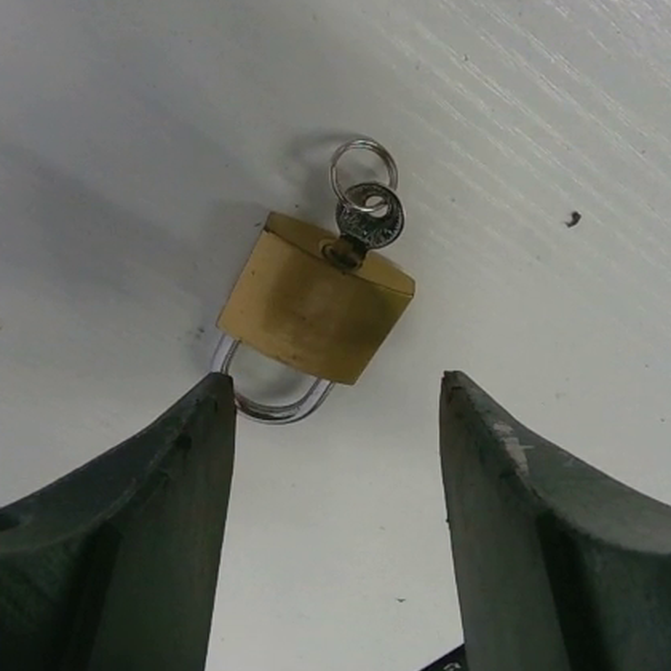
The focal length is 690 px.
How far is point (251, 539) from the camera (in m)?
0.22
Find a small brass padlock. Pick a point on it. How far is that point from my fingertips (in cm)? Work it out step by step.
Where the fingertips would meet: at (335, 381), depth ~ 14.9 cm
Small brass padlock: at (321, 296), depth ~ 15.2 cm
Forward = object depth - fingertip depth = 15.2 - 14.9 = 0.3 cm
Right of the fingertips ~ -0.3 cm
Down from the fingertips ~ -1.8 cm
Total distance = sqrt(forward**2 + right**2 + down**2) = sqrt(0.3**2 + (-0.3)**2 + (-1.8)**2) = 1.8 cm
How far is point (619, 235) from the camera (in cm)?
15.5
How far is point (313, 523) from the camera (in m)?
0.21
